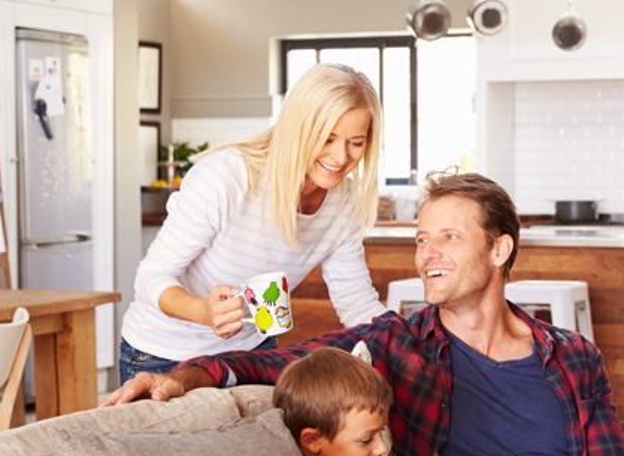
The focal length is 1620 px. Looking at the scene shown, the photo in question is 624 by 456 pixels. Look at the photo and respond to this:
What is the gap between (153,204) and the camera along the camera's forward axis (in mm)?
9804

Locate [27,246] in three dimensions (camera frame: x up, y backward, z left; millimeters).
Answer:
(-87, -7578, 1296)

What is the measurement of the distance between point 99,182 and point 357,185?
5.14 meters

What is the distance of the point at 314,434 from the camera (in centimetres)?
260

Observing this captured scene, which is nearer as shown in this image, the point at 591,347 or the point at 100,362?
the point at 591,347

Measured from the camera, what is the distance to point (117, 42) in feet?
27.8

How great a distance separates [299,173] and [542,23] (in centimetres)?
605

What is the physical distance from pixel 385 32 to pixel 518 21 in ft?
4.03

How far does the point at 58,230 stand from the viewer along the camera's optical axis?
25.6ft

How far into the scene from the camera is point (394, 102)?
1025 centimetres

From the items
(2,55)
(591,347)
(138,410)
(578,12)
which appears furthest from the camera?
(578,12)

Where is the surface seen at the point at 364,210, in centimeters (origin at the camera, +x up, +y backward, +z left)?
(4, -334, -11)

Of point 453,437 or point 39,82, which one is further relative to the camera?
point 39,82

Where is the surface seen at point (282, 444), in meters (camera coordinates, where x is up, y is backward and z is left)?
(-0.32, -2.43, 0.04)

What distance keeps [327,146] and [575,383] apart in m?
0.65

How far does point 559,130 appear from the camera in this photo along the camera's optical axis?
9.48 meters

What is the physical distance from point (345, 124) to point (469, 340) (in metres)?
0.47

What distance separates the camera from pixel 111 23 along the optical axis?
8416 millimetres

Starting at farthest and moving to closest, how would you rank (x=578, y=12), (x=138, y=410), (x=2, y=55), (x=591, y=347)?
(x=578, y=12)
(x=2, y=55)
(x=591, y=347)
(x=138, y=410)

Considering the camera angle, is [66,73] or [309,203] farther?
[66,73]

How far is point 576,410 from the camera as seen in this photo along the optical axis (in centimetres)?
293

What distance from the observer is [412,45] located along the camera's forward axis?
33.2ft

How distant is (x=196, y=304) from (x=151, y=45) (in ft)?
24.6
